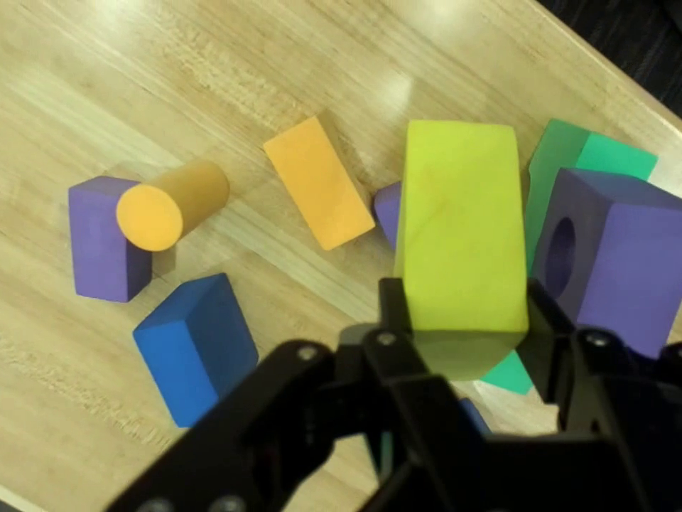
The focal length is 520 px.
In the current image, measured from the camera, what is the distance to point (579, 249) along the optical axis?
209mm

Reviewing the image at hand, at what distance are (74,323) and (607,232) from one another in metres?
0.39

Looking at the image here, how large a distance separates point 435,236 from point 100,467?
0.45 meters

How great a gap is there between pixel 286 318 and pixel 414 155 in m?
0.25

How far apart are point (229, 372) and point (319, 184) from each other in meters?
0.14

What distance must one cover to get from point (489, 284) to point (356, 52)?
8.63 inches

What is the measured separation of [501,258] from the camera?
0.16m

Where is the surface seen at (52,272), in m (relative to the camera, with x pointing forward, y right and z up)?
(0.410, -0.220, -0.013)

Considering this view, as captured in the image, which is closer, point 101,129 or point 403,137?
point 403,137

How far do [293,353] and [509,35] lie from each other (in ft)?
0.88

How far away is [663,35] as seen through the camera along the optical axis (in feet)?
3.74

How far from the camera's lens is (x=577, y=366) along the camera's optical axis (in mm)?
117

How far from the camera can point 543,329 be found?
0.459 ft

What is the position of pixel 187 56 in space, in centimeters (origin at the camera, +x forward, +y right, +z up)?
(33.9, -9.7, 12.8)

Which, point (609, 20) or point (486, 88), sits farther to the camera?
point (609, 20)

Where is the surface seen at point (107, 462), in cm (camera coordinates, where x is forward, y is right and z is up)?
(47.3, -20.6, -18.3)

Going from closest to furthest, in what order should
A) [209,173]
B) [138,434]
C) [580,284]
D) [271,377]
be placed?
[271,377], [580,284], [209,173], [138,434]

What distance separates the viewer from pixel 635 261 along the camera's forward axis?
190 millimetres

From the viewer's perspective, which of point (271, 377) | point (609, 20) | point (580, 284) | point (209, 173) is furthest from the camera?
point (609, 20)

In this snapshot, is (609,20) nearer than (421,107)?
No

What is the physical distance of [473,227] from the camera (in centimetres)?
16.0

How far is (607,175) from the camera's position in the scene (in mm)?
243

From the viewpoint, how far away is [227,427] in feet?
0.31
